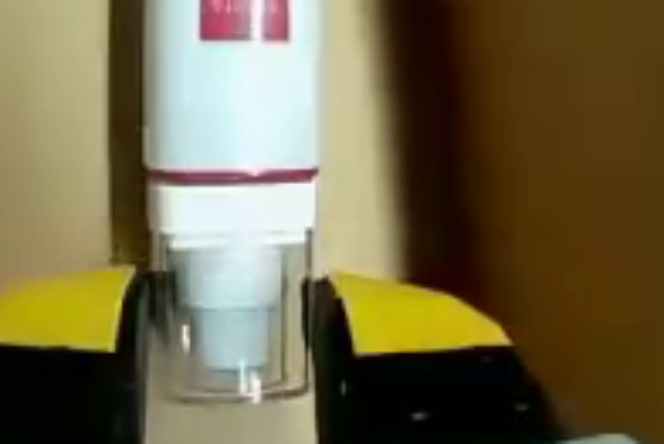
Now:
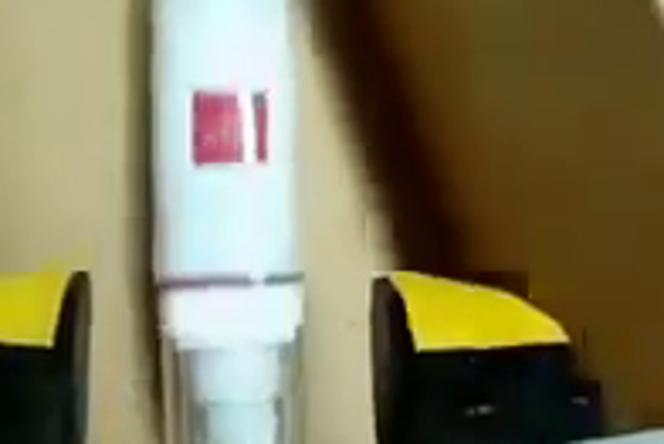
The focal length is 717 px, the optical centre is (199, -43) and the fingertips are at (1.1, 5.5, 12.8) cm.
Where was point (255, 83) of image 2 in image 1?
out of view
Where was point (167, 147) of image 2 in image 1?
[167, 13]
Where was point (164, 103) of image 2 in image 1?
out of view
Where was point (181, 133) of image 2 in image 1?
out of view
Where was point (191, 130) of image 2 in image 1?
out of view
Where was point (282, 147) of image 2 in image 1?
[305, 23]
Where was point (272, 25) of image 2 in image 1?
out of view
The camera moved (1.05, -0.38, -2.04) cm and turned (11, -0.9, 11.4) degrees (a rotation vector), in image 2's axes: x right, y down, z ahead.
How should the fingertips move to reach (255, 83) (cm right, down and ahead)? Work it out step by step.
Match in image 1: out of view, so can't triangulate
Estimated depth ≈ 14.0 cm
Right of the camera = (x - centre x) · depth / focal length = (255 - 199) · 14.0 / 717 = 1.1 cm
Down from the camera = (y - centre y) · depth / focal length = (83 - (-43)) · 14.0 / 717 = 2.5 cm
Offset = (right, down, depth) - fingertips = (1.1, 2.5, 14.0) - (1.1, 5.5, 12.8) = (0.0, -3.0, 1.2) cm
Is that point where the fingertips would close? no
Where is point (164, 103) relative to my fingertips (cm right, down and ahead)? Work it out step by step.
Match in image 1: out of view, so can't triangulate
Estimated depth ≈ 14.3 cm
Right of the camera = (x - centre x) · depth / focal length = (164 - 199) · 14.3 / 717 = -0.7 cm
Down from the camera = (y - centre y) · depth / focal length = (103 - (-43)) · 14.3 / 717 = 2.9 cm
Offset = (right, down, depth) - fingertips = (-0.7, 2.9, 14.3) - (1.1, 5.5, 12.8) = (-1.8, -2.6, 1.5) cm
Is that point where the fingertips would close? no
